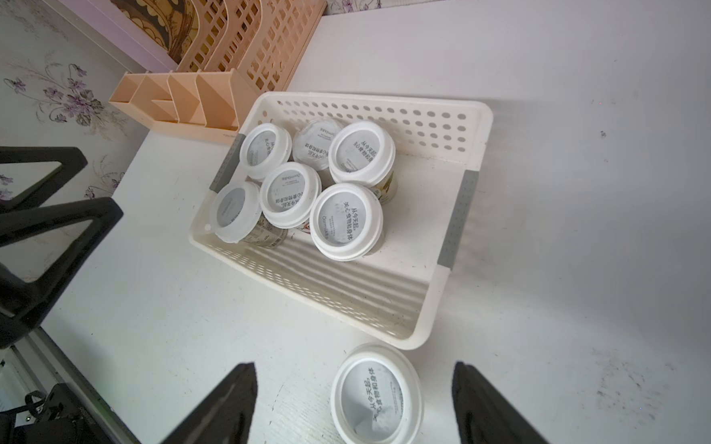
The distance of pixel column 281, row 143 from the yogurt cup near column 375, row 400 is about 266 millimetres.
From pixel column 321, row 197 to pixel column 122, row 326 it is 420 millimetres.
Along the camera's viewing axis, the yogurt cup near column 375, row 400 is 212 millimetres out.
